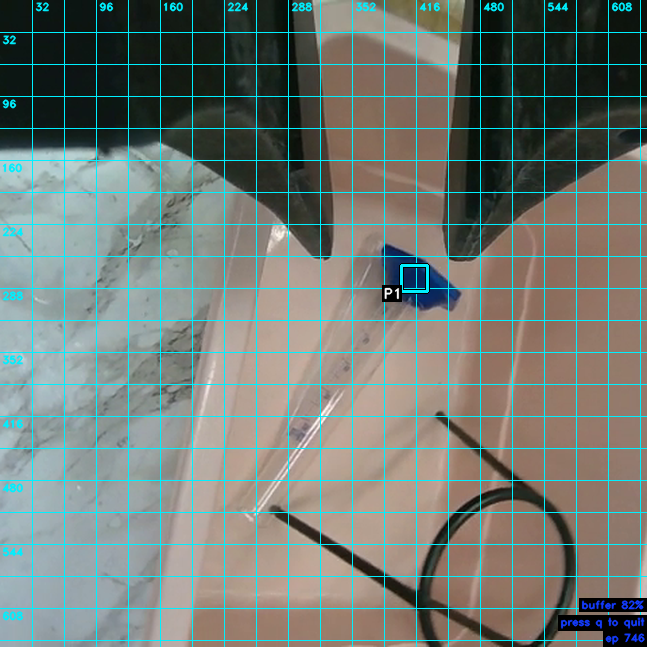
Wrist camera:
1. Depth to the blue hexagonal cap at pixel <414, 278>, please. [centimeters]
Approximately 32.1 cm.
